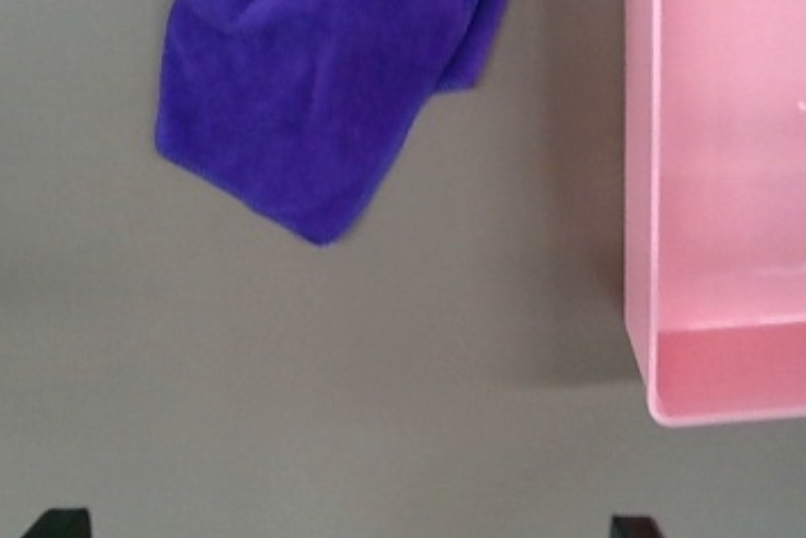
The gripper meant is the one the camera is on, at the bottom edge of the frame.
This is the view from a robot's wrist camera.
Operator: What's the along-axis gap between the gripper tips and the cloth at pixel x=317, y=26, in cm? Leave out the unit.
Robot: 36.7
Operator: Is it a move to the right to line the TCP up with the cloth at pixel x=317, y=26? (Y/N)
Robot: N
